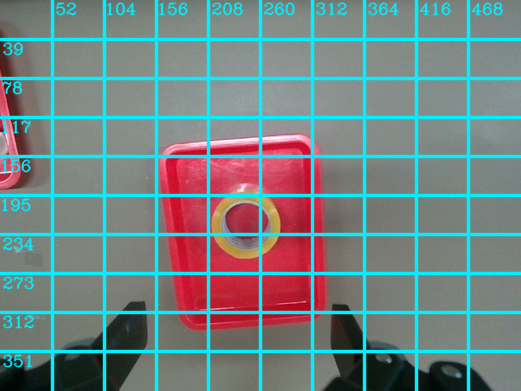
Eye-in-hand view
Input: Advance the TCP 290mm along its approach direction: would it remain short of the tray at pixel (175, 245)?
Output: Yes
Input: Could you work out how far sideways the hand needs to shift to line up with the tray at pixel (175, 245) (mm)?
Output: left 134
